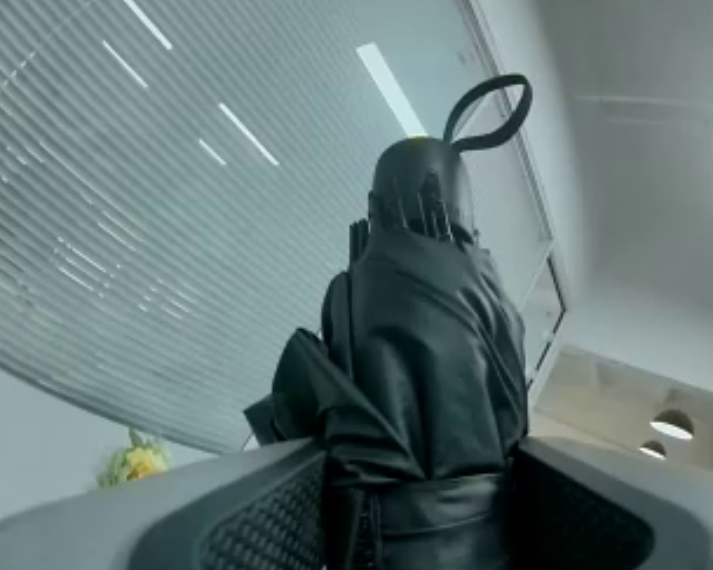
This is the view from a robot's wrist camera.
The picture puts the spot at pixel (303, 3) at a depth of 2.4 feet.
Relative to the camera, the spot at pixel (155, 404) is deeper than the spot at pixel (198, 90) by 0.4 feet.
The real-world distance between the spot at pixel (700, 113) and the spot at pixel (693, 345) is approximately 5.1 feet.
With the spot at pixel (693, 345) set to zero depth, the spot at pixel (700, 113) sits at -1.6 feet.
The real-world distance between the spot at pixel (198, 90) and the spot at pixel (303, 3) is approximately 1.1 feet.
